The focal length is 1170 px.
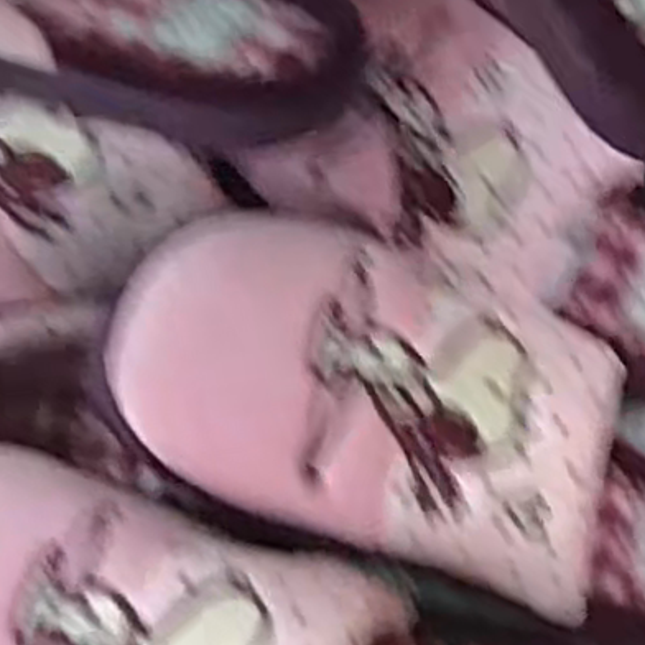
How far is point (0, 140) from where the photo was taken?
0.365 m

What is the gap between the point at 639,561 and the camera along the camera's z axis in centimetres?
39.5

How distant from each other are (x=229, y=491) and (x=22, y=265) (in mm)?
107

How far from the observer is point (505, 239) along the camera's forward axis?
39.1 cm

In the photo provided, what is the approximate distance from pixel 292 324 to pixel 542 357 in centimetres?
7.6

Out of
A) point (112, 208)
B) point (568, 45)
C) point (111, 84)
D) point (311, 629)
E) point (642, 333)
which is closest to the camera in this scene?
point (568, 45)

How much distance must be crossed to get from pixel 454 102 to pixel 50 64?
13.4 cm

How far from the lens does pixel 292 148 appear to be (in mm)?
391

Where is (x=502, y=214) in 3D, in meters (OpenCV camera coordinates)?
(0.061, -0.037, 0.393)

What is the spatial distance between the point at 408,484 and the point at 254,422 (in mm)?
48

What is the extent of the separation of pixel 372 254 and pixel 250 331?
1.89 inches

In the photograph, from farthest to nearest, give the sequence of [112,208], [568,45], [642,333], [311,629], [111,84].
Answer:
[642,333] > [112,208] > [111,84] > [311,629] > [568,45]

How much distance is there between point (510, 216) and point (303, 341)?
9.6cm

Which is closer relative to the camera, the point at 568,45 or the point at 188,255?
the point at 568,45

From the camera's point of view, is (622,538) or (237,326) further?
(622,538)

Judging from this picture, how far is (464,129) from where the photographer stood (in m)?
0.395

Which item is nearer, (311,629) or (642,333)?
(311,629)

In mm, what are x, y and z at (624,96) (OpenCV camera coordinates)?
(74, -56, 280)

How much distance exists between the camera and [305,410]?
34.0 centimetres

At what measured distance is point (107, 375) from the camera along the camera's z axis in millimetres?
343

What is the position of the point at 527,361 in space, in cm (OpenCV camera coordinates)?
(6.2, 1.2, 34.8)

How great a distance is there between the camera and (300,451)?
338mm

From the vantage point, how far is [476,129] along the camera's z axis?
39.7 cm
